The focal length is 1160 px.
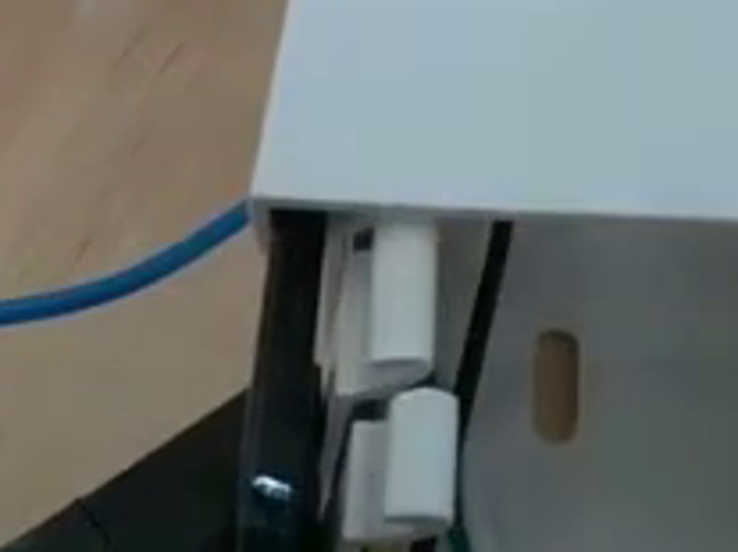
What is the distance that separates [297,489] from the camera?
0.278 ft

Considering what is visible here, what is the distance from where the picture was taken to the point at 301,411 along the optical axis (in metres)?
0.087

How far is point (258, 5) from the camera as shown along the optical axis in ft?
0.558

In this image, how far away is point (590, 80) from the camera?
0.279 feet

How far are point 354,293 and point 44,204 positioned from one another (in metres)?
0.085

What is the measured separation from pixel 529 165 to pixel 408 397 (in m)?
0.019

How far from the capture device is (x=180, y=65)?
0.542 ft

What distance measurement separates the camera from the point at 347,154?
83 millimetres

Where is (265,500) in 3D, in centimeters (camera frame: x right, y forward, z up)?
(-0.7, 8.0, -1.5)

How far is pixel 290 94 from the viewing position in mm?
86

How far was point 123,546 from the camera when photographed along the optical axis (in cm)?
6.9

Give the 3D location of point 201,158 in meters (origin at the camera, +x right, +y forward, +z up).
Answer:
(-0.023, 0.158, 0.016)
